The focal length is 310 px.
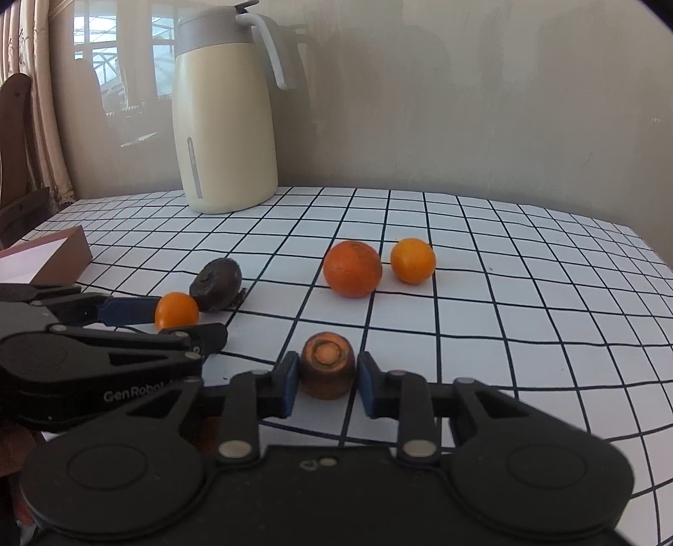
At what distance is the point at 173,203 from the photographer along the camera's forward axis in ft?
1.43

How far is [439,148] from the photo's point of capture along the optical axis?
39.2cm

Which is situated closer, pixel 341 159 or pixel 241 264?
pixel 241 264

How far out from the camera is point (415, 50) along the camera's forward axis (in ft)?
1.05

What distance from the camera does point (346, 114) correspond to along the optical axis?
0.40 m

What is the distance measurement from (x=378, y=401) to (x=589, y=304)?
0.24 meters

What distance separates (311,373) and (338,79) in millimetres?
402

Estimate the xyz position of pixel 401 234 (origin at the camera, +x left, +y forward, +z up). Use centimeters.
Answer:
(-7.4, 31.1, 5.3)

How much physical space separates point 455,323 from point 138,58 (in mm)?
655

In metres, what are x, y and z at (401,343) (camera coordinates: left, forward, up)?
(-0.045, 0.191, -0.036)

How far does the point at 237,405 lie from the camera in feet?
0.24

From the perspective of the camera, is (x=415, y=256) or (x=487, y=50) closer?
(x=415, y=256)

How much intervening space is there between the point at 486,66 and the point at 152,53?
0.55 meters

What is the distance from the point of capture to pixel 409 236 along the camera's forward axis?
30.6 cm

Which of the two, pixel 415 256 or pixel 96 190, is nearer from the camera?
pixel 415 256

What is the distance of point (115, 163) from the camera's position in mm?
523

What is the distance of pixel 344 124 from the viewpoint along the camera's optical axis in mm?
405

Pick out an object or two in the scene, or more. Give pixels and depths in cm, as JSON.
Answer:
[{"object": "smaller orange", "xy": [412, 261], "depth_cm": 22.4}, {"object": "short carrot stub", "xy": [327, 365], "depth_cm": 13.3}]
